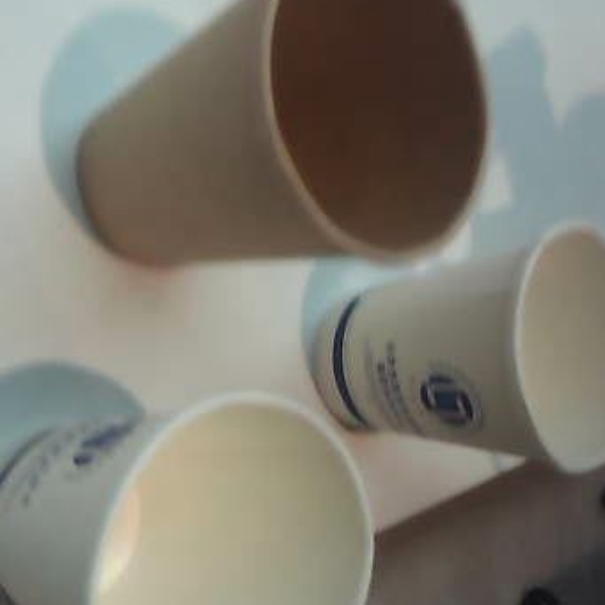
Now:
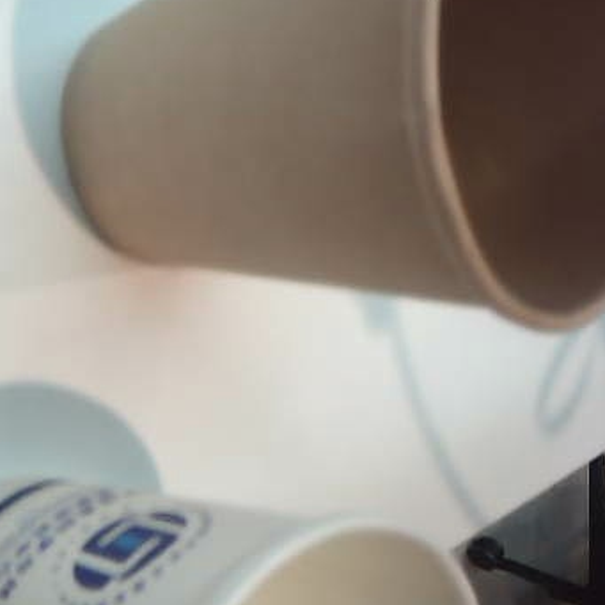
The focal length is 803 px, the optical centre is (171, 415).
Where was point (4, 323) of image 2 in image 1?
[42, 312]
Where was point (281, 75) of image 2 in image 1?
[198, 123]
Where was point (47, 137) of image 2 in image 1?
[67, 185]
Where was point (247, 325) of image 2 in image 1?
[224, 319]
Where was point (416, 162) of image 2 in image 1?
[267, 162]
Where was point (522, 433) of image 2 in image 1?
hidden
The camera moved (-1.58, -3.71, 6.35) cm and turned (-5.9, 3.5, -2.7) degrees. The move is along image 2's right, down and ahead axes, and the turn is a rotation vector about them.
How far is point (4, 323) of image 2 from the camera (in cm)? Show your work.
Match in image 1: (42, 312)
Lens distortion: small
Without the rotation = (42, 312) rotated by (5.9, -3.5, 2.7) degrees = (-5, 217)
Shift in y = 217 - 323 = -106 px
Pixels from centre = 217 - 415 = -198 px
Depth = (focal length * move down - pixels from centre * move ahead) / shift = (803 * (-3.71) - (-198) * 6.35) / (-106) = (-2979.13 - (-1257.3)) / (-106) = -1721.83 / (-106) = 16.2 cm
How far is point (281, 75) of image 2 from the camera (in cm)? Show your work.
Match in image 1: (198, 123)
Lens distortion: small
Without the rotation = (198, 123) rotated by (5.9, -3.5, 2.7) degrees = (165, 26)
Shift in x = 165 - 281 = -116 px
Pixels from centre = 165 - 171 = -6 px
Depth = (focal length * move right - pixels from centre * move ahead) / shift = (803 * (-1.58) - (-6) * 6.35) / (-116) = (-1268.74 - (-38.1)) / (-116) = -1230.64 / (-116) = 10.6 cm
